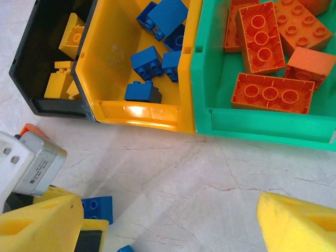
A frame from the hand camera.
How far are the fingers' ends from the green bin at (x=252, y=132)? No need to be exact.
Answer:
0.11 m
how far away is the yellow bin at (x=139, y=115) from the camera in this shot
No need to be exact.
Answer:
0.21 m
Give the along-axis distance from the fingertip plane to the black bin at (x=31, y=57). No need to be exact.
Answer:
0.22 m
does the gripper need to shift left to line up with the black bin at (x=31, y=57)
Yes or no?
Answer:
yes
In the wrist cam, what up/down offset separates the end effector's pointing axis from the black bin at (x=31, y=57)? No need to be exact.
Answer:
0.03 m up
